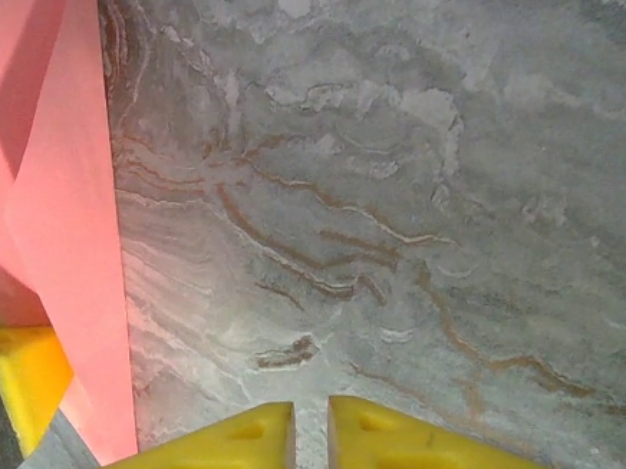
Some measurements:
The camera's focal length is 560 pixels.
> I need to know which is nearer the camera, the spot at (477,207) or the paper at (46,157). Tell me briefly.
The spot at (477,207).
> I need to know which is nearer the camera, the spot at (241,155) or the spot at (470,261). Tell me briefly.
The spot at (470,261).
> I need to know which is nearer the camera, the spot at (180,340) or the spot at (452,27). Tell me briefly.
The spot at (452,27).
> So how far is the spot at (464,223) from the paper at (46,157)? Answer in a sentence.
I'd say 147 millimeters.
